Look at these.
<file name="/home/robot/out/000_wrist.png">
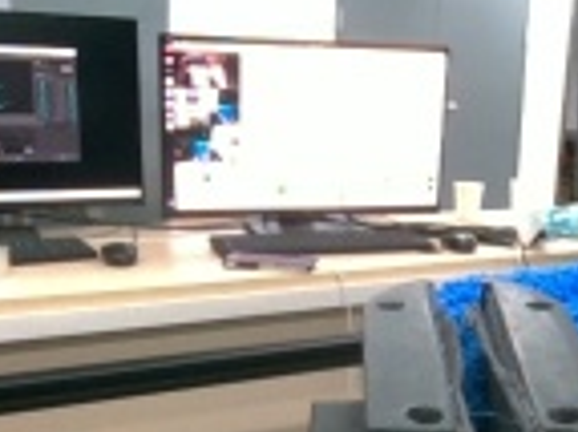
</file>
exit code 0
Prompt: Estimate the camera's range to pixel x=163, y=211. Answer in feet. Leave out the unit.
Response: 5.9

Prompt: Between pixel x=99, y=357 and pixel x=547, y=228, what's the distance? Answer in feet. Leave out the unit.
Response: 3.4

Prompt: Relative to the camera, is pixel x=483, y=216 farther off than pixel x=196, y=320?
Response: yes

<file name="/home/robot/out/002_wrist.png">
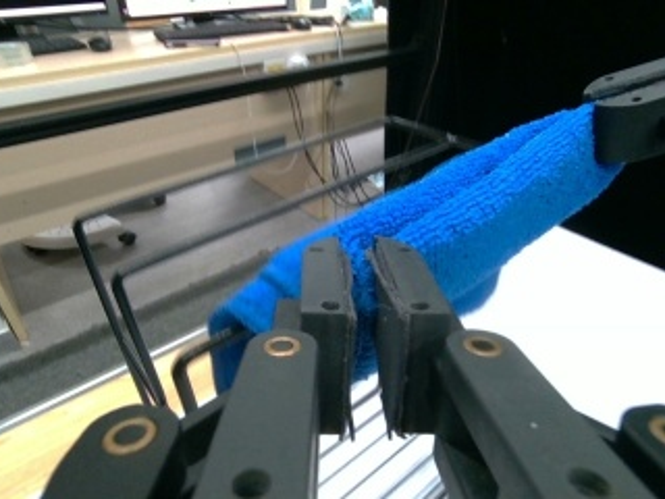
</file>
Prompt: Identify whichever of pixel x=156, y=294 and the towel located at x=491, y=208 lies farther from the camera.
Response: pixel x=156, y=294

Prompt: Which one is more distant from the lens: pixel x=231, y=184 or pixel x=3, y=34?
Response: pixel x=231, y=184

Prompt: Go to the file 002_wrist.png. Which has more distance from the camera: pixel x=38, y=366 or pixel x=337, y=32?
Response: pixel x=337, y=32

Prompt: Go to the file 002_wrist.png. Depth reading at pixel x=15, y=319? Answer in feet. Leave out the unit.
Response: 4.2

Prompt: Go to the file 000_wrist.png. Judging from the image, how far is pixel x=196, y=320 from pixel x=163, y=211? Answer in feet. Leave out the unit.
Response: 1.5

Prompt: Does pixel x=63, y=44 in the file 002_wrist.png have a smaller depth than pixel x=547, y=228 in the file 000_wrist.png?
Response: yes

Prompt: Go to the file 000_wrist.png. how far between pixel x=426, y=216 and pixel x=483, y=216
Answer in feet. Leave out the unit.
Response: 0.5

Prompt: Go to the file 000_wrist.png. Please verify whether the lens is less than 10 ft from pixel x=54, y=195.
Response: yes

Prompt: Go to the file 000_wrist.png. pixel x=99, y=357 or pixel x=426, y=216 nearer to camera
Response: pixel x=99, y=357

